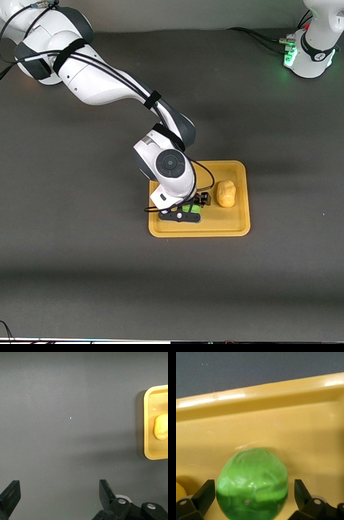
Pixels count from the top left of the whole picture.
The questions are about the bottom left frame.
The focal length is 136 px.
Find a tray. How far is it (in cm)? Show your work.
Location: (147, 422)
Opposite edges: (161, 385), (161, 458)
Size in the image = 458 − 385 = 73 px
True size ≈ 26.5 cm
Depth = focal length × true size / size in the image = 136 × 26.5 / 73 = 49.4 cm
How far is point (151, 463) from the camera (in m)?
0.542
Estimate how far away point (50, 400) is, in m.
0.493
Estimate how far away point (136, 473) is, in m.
0.552
